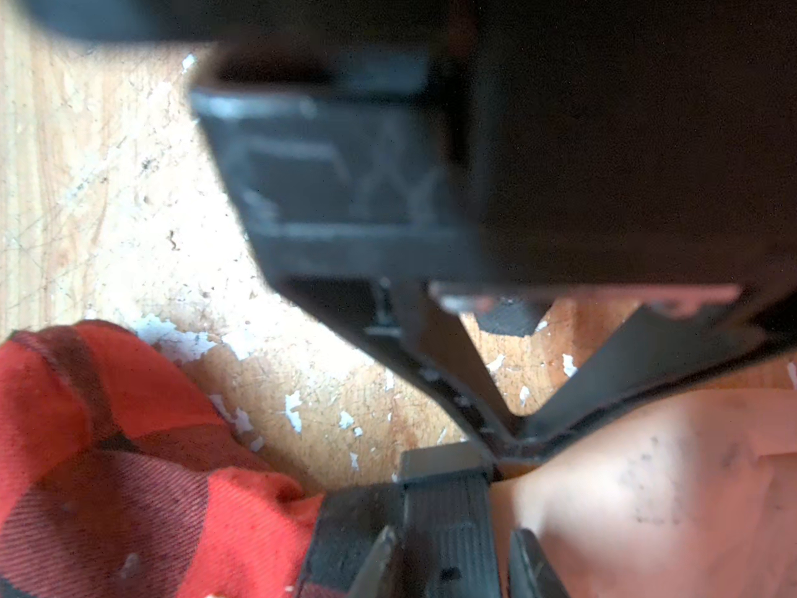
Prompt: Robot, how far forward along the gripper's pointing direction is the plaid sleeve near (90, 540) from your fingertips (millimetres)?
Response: 7

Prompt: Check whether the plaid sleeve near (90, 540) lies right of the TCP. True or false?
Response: false

